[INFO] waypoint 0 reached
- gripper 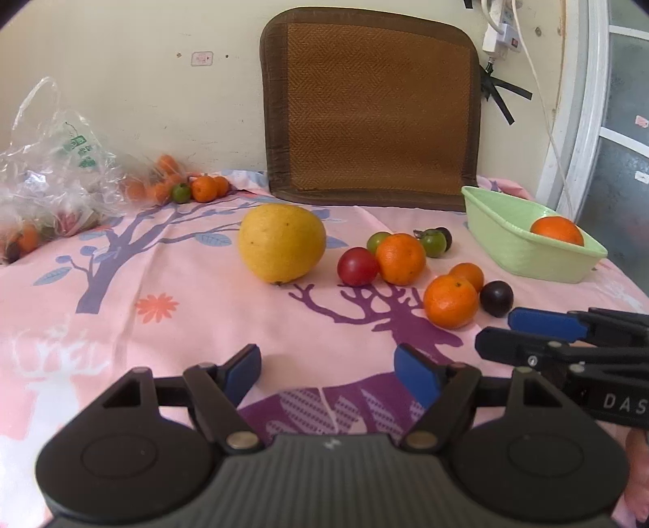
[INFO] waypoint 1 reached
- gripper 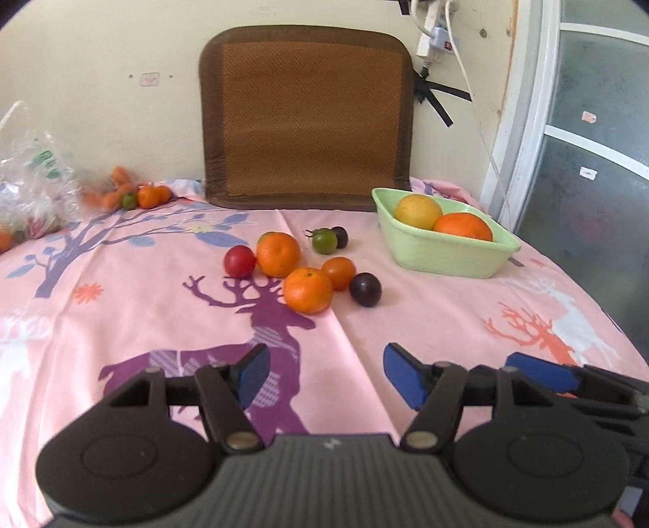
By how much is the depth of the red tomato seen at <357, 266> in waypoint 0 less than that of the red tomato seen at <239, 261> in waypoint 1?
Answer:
37 mm
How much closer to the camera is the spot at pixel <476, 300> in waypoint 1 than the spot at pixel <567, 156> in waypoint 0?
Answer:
219 mm
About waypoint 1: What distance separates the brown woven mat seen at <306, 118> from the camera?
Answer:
~475 mm
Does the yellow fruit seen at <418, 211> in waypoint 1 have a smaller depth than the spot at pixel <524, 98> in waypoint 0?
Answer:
yes
